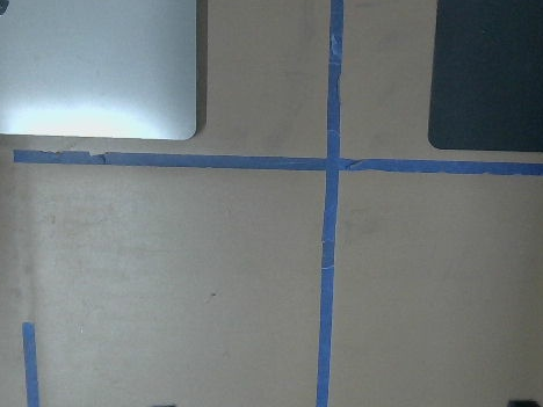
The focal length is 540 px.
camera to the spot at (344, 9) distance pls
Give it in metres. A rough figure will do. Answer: About 0.41 metres.
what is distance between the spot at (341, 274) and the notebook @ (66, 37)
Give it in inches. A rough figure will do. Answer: About 11 inches.
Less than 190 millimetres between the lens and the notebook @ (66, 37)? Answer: No.
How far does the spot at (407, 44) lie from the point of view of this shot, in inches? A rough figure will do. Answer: About 16 inches.
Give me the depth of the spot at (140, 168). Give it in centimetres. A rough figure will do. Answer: About 43 centimetres.
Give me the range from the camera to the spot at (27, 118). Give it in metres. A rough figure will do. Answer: About 0.42 metres.
